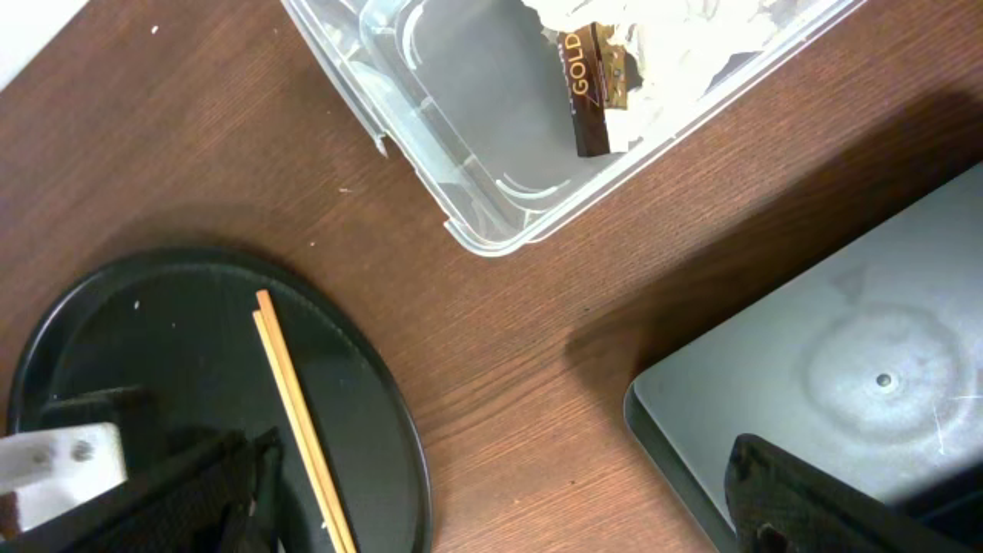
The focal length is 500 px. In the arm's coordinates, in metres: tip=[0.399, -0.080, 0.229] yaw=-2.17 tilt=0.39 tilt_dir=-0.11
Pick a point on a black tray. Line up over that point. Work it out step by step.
Black tray: pixel (148, 327)
Spot straight below the gripper: (558, 299)
Error right in the picture ≈ -0.316 m
Error up in the picture ≈ -0.033 m
Picture right, in the arm's axes = (cos(yaw), sin(yaw)) = (cos(-2.17), sin(-2.17)) = (-0.564, -0.826)
Picture up, in the arm's axes = (-sin(yaw), cos(yaw)) = (0.826, -0.564)
Move = error right · picture right + error up · picture up = -0.316 · (-0.564, -0.826) + (-0.033) · (0.826, -0.564) = (0.151, 0.280) m
New position = tip + move = (0.399, -0.080) + (0.151, 0.280) = (0.550, 0.200) m
Length of the move = √(0.151² + 0.280²) = 0.318 m
Lined up already (within 0.02 m)? 0.318 ≥ 0.02, so no
